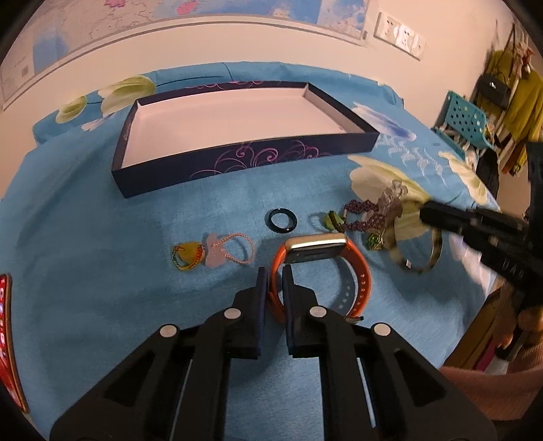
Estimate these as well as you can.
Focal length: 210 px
What's the distance to the point at (278,245) from the camera position? Give it in cm. Answer in JSON.
=> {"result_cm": 14.8}
What's the distance to the point at (367,217) from the camera position? Give it in cm. Answer in JSON.
=> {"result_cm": 17.5}
What's the distance to the point at (442,186) from the camera position? Give it in cm. Answer in JSON.
=> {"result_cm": 23.8}
What's the distance to the point at (360,136) from the camera position? Give it in cm. Answer in JSON.
=> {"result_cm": 21.2}
What's the distance to the point at (329,205) from the camera position? Give it in cm. Answer in JSON.
=> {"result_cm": 17.9}
